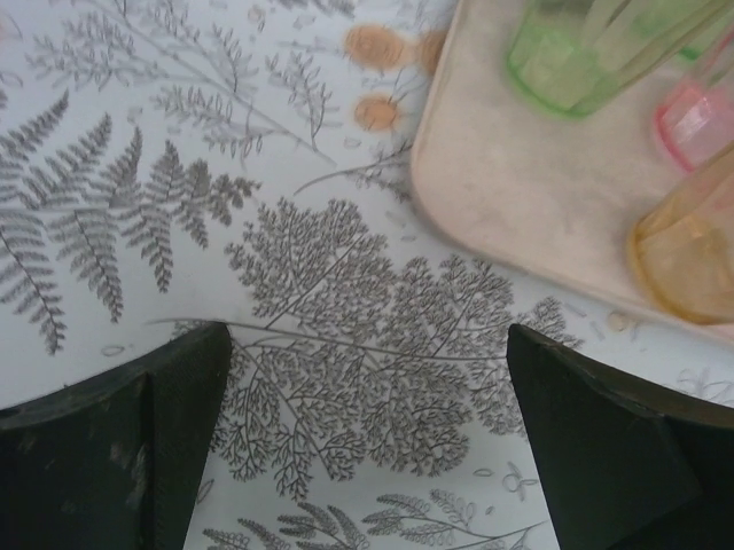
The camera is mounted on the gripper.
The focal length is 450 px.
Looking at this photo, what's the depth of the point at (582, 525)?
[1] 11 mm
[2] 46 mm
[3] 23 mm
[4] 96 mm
[4] 96 mm
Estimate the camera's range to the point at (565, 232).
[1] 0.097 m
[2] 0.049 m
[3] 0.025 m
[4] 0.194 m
[4] 0.194 m
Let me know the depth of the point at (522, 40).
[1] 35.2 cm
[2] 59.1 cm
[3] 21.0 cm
[3] 21.0 cm
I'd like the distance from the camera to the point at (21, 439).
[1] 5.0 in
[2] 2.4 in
[2] 2.4 in
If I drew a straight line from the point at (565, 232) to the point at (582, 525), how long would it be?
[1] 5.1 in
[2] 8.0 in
[1] 5.1 in
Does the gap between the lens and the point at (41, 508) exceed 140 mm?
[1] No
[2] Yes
[1] No
